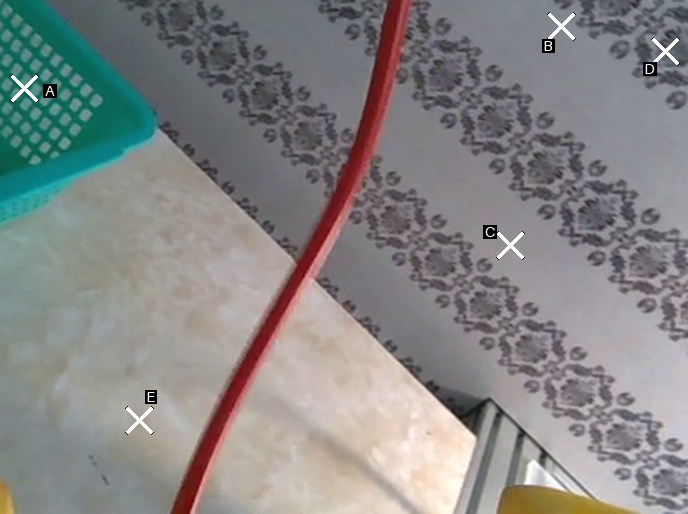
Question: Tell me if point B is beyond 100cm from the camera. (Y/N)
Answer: N

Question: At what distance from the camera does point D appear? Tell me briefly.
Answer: Depth: 59.1cm.

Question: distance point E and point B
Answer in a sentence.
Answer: That's roughly 45.1cm.

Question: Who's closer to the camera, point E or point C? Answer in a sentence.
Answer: Point E is in front.

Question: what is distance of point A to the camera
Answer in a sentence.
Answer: The camera is 49.6cm from point A.

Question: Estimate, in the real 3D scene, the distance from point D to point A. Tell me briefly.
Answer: Somewhere around 48.9cm.

